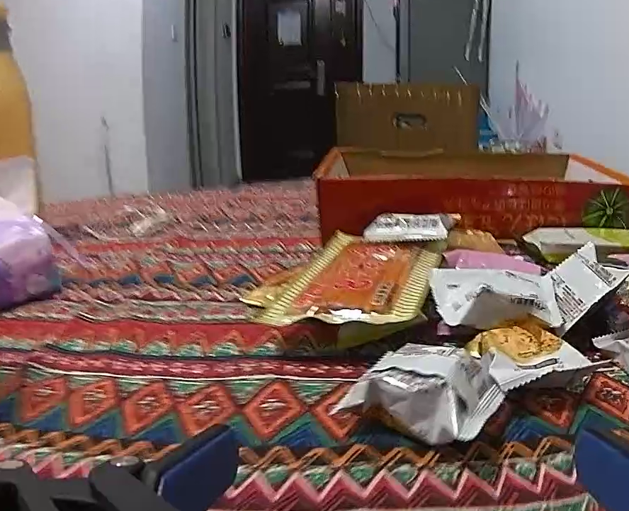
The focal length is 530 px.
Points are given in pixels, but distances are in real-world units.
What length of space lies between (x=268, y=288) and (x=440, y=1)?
3096 mm

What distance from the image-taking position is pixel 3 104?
20.92 inches

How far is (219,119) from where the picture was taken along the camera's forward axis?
447.5 cm

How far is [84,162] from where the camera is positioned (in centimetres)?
288.8

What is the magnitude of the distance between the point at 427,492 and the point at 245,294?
0.244 metres

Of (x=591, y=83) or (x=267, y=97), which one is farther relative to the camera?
(x=267, y=97)

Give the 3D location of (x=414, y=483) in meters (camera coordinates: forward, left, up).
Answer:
(0.202, -0.039, -0.095)

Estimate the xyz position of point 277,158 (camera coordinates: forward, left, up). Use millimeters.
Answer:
(5027, 370, 923)

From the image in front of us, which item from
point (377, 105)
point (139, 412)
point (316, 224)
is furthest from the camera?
point (377, 105)

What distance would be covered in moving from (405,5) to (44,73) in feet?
7.238

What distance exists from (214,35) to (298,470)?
4534 millimetres

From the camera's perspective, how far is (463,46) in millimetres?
3012

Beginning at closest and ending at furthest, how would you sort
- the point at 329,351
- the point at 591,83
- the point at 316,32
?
the point at 329,351
the point at 591,83
the point at 316,32

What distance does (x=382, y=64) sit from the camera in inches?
186.28

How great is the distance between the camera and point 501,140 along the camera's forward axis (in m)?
2.497

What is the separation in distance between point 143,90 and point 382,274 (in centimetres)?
280.1

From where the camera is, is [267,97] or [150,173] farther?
[267,97]

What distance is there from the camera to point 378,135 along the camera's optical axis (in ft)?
4.583

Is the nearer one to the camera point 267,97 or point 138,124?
point 138,124

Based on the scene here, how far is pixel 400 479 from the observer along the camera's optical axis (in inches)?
8.09

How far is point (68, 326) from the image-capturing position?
375 millimetres

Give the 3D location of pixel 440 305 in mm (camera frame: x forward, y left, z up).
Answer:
(319, -77, -31)

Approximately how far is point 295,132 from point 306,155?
24.2cm
